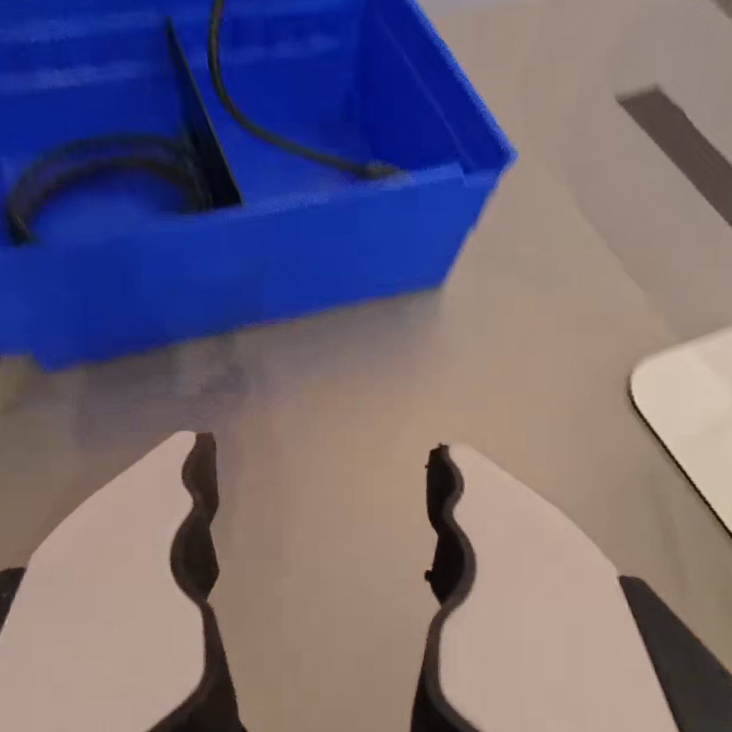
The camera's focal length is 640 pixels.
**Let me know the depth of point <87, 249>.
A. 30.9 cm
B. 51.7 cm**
A

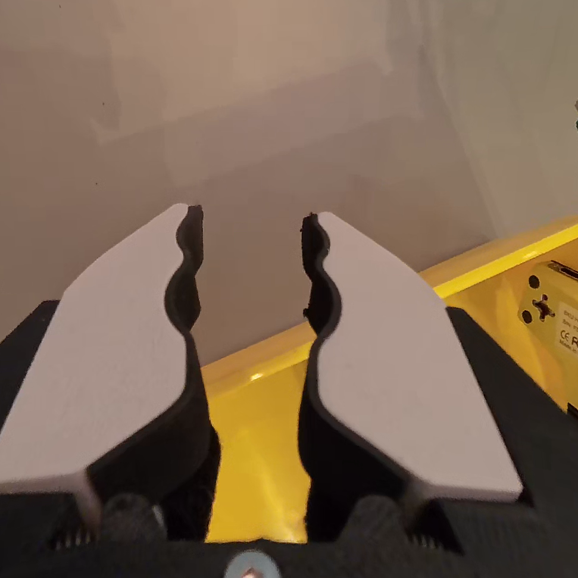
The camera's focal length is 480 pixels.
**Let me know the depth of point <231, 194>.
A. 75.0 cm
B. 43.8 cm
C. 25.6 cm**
C

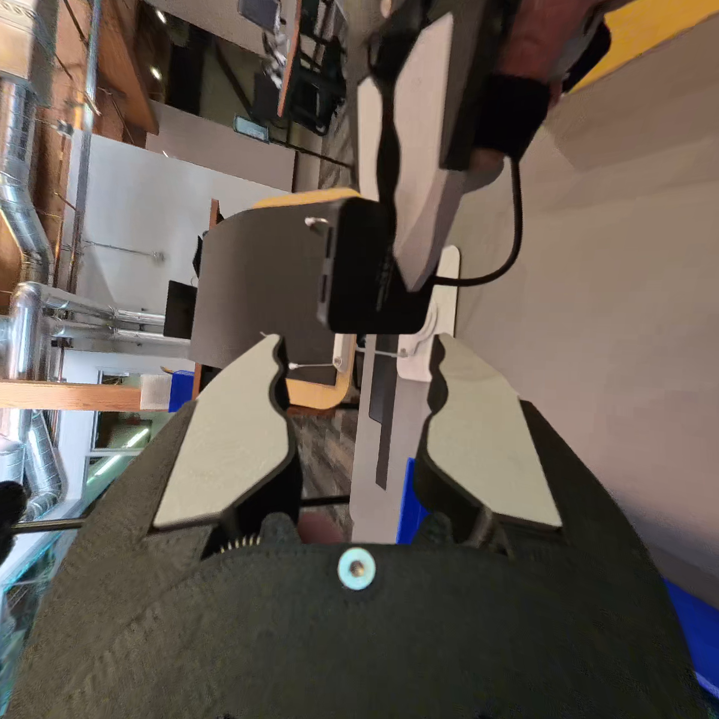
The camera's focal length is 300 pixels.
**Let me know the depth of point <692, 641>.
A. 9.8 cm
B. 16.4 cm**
B

